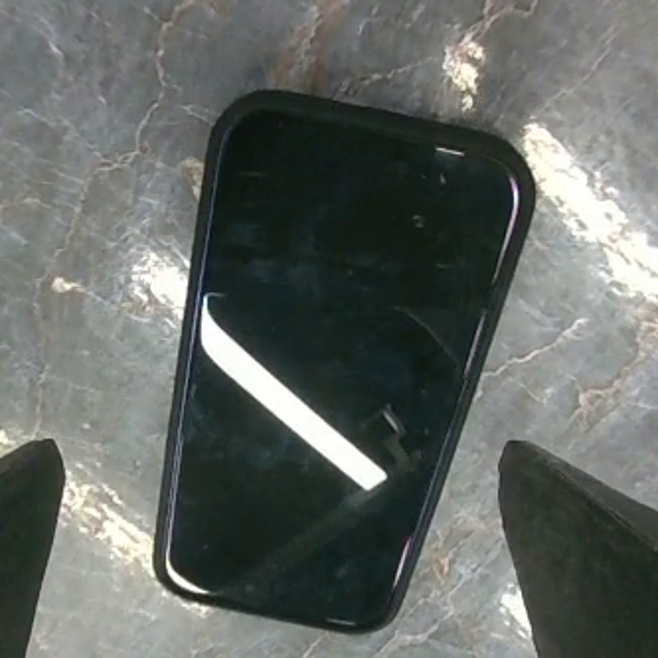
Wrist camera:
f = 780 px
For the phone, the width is 7.6 cm.
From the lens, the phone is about 18.1 cm away.
